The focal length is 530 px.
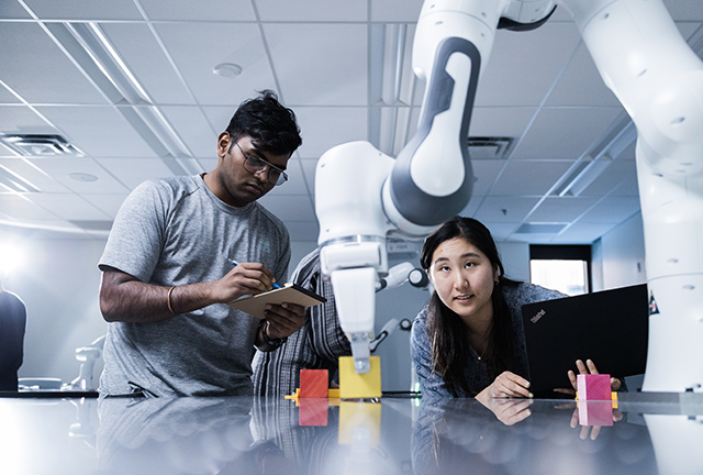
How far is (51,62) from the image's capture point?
10.3 feet

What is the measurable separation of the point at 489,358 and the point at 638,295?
51cm

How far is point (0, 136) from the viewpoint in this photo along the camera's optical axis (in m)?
4.17

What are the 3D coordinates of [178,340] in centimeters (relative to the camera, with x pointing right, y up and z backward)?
(-39, -23, -120)

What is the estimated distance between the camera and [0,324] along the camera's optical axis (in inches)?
126

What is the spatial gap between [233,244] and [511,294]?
855 mm

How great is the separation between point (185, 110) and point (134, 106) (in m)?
0.33

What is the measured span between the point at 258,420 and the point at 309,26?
2.65 meters

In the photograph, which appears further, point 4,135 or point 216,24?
point 4,135

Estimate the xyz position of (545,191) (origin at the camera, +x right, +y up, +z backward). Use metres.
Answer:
(1.87, 0.44, -5.11)

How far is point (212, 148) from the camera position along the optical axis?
4238 mm

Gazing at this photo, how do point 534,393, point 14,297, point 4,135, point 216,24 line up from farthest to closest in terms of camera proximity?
point 4,135, point 14,297, point 216,24, point 534,393

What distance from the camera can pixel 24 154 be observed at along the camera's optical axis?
444cm

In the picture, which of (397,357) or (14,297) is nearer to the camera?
(14,297)

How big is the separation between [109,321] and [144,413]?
2.06 feet

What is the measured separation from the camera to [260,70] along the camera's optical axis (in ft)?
10.5

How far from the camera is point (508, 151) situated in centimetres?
425

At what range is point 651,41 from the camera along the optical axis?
53 centimetres

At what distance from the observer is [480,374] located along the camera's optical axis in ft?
4.89

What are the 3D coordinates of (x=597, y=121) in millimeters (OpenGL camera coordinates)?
(1743, 823, -3756)

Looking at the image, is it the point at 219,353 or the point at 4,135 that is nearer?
the point at 219,353

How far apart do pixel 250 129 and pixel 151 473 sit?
3.90 feet

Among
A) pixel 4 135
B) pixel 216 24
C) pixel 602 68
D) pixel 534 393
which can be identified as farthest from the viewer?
pixel 4 135
